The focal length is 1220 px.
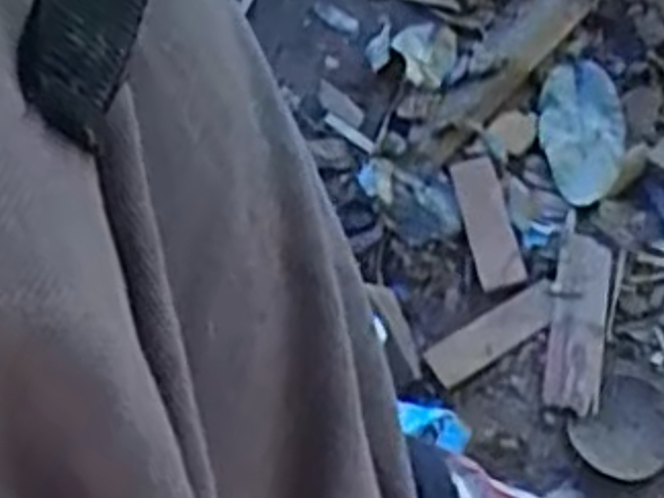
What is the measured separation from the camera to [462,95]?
127.6 centimetres

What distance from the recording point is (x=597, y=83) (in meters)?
1.285

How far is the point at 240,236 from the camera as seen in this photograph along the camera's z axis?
195 millimetres

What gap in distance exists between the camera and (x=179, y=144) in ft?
0.592

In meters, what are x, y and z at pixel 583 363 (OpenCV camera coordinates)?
(0.229, 0.105, 1.108)

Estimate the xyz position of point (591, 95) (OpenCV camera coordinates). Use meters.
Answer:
(0.277, -0.164, 1.278)

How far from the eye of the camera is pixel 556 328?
113.5cm

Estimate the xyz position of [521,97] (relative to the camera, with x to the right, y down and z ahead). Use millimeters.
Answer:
(201, -161, 1275)

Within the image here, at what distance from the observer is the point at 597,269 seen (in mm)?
1159

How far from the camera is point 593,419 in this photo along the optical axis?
43.41 inches

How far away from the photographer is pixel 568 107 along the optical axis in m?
1.265

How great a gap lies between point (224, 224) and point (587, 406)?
37.74 inches

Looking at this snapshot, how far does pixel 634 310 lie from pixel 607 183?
0.486 feet

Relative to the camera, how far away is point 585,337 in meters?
1.117
